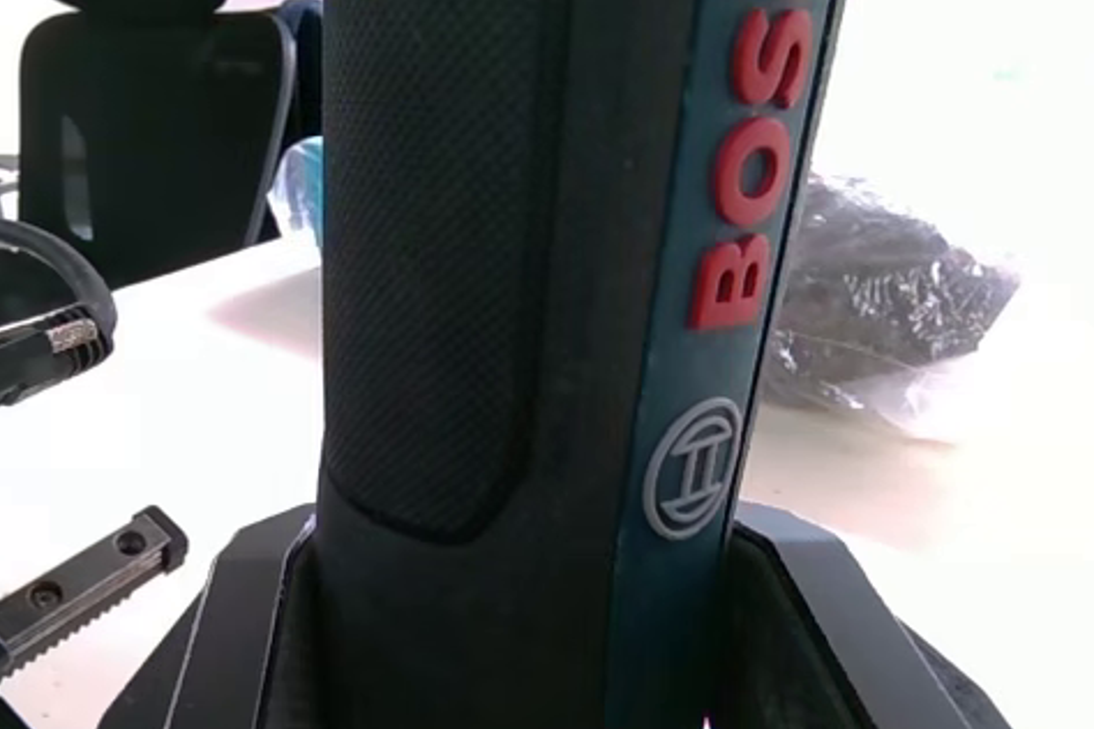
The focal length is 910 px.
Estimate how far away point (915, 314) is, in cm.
38.2
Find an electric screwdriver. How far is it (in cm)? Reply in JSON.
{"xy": [566, 134], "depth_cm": 5.5}
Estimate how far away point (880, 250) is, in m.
0.39
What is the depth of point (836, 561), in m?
0.07
